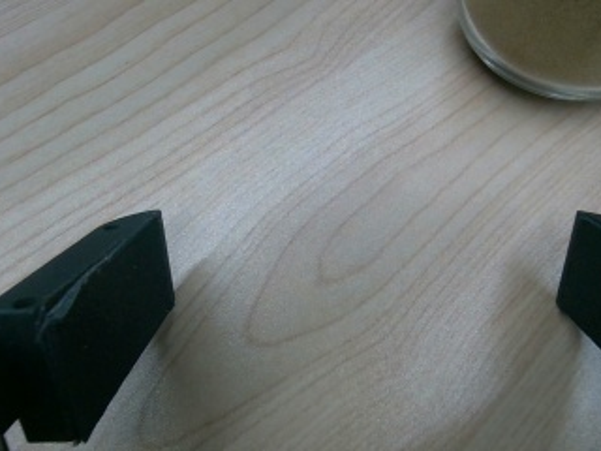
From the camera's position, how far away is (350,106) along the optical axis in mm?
164

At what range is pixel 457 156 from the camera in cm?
15.1

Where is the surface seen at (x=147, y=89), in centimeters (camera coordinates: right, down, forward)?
(-6.2, -5.6, 17.2)

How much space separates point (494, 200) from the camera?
0.470ft

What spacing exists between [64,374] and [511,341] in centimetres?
11.8

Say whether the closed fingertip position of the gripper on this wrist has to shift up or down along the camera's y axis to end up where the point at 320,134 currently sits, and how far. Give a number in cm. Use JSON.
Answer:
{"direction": "up", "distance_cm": 4.3}

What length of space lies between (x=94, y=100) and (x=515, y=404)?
18.9cm

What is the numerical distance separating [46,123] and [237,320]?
11.4 centimetres

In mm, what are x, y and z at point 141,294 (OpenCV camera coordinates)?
(-32, 14, 84)

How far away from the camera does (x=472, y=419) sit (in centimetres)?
11.5

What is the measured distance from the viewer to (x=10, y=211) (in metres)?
0.153

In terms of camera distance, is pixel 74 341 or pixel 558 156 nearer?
pixel 74 341

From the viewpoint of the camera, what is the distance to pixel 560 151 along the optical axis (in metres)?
0.146

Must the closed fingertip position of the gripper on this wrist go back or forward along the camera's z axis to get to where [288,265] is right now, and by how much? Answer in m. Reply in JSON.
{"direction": "forward", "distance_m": 0.027}

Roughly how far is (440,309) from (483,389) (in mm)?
27

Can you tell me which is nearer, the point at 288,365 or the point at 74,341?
the point at 74,341

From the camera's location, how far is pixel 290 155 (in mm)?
157

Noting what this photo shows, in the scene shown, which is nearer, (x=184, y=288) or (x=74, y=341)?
(x=74, y=341)

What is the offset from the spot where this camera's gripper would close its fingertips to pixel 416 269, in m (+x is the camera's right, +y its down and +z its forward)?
(0.020, 0.007, 0.023)

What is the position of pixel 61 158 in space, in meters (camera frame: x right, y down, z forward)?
(-0.090, -0.025, 0.161)

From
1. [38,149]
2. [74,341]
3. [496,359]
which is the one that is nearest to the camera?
[74,341]

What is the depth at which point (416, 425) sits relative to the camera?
0.378 feet

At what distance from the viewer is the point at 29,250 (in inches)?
5.76

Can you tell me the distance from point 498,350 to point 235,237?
0.093 metres

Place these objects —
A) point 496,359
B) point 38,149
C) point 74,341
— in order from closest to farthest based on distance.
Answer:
1. point 74,341
2. point 496,359
3. point 38,149

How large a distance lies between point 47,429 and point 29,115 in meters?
0.148

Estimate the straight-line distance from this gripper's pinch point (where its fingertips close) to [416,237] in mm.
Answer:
36
